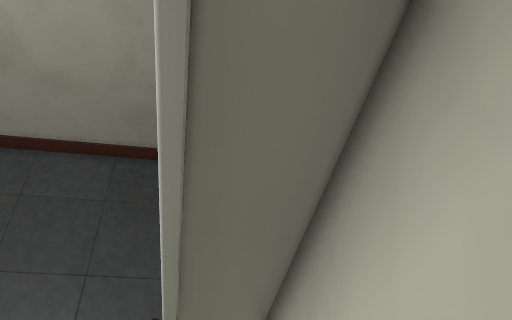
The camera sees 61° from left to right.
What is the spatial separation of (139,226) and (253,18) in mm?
2018

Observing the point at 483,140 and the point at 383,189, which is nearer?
the point at 483,140

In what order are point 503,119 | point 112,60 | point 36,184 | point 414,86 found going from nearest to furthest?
1. point 503,119
2. point 414,86
3. point 112,60
4. point 36,184

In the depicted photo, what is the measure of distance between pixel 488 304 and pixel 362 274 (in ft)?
0.350

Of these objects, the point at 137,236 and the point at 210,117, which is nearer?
the point at 210,117

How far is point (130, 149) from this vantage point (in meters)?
2.319

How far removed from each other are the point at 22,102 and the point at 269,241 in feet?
6.729

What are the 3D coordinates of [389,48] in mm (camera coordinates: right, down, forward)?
(71, -60, 233)

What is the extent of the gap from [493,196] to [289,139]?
15.6 cm

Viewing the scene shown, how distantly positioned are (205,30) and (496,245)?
0.161 metres

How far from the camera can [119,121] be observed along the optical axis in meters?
2.176

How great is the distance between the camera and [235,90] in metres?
0.252

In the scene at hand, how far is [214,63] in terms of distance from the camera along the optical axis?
9.34 inches

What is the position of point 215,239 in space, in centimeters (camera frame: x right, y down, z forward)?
(-3.5, 7.0, 38.1)

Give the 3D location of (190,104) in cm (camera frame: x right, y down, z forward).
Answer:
(-3.9, -3.3, 26.0)

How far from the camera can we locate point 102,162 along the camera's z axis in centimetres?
232.6

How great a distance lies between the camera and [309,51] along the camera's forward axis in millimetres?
232

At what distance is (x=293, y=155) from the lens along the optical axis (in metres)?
0.297

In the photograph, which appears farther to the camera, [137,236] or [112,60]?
[137,236]

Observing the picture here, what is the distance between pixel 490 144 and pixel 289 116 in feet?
0.453

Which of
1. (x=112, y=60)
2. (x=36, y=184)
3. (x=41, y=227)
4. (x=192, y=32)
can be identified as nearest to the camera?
(x=192, y=32)

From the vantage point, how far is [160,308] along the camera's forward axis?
6.151 ft

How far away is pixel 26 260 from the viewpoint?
1.921 meters
